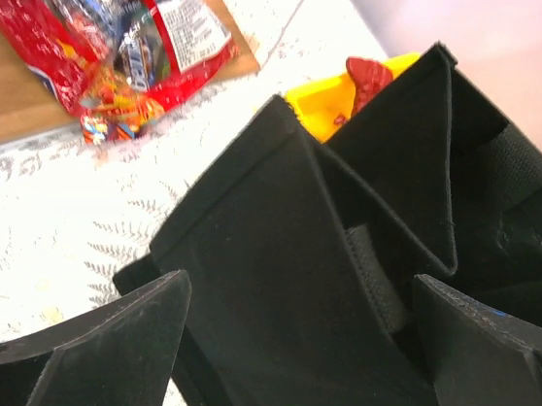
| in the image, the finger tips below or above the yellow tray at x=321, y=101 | below |
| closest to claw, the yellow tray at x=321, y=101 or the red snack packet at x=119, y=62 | red snack packet |
